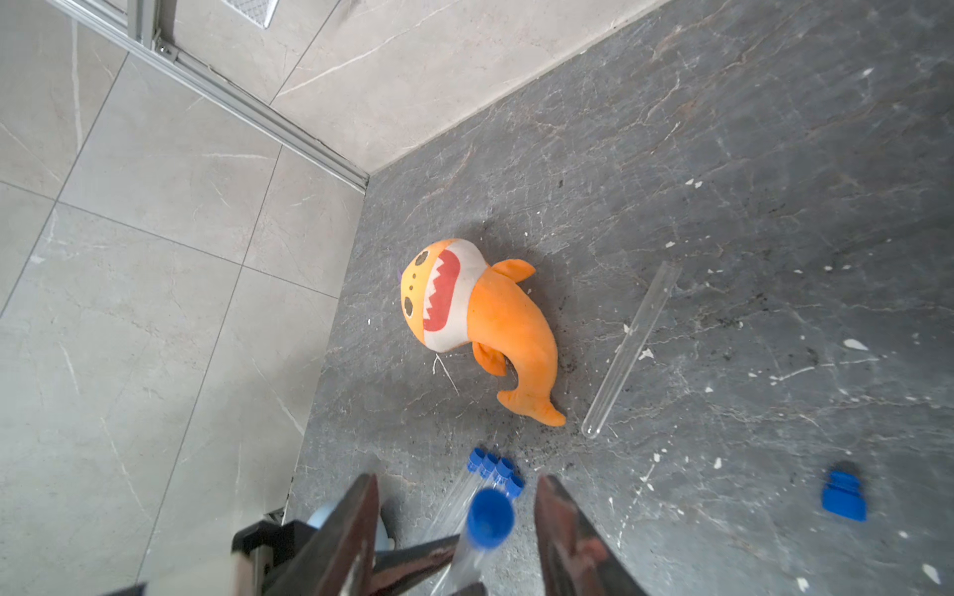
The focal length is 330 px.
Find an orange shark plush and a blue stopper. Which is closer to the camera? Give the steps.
Orange shark plush: at (465, 303), depth ≈ 33.1 cm
Blue stopper: at (492, 510), depth ≈ 11.3 cm
Comparison: 11.3 < 33.1
Answer: blue stopper
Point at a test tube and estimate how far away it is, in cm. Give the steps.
Location: (661, 288)
Edges: (586, 436), (673, 264)
Size in the image = sqrt((673 - 586)^2 + (436 - 264)^2) = 193 px
Actual size ≈ 15.2 cm
Distance from the camera = focal length * actual size / size in the image = 330 * 15.2 / 193 = 26.0 cm
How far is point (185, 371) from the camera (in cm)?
57.9
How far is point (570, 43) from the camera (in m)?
0.429
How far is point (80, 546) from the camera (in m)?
0.485
